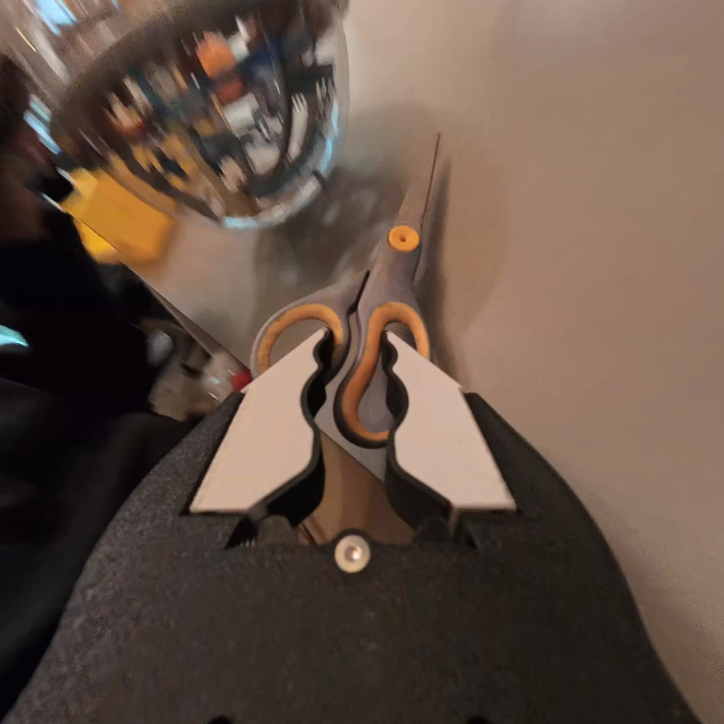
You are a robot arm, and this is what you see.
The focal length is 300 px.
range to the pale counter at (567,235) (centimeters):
14.8
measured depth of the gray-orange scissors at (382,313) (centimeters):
14.2
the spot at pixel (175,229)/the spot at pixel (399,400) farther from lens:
spot at pixel (175,229)
